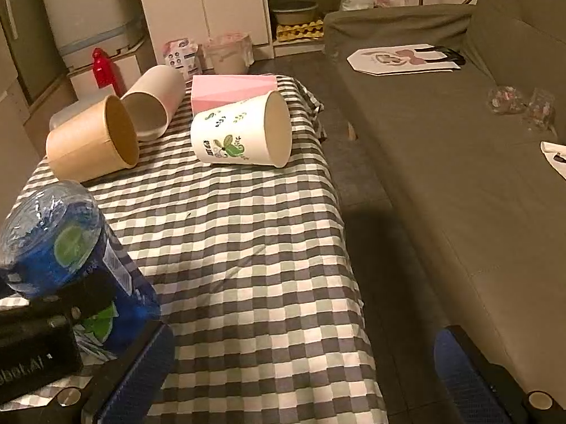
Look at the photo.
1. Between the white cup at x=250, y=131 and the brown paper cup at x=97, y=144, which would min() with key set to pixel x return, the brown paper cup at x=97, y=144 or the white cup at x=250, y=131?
the brown paper cup
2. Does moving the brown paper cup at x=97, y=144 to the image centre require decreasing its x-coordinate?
no
